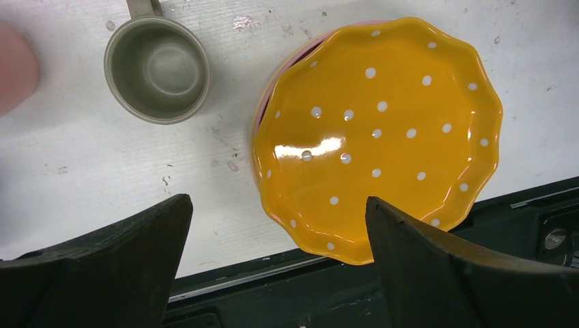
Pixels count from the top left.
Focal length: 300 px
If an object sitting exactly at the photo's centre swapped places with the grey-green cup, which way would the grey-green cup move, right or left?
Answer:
right
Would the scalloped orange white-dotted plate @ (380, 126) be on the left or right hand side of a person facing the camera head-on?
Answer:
left
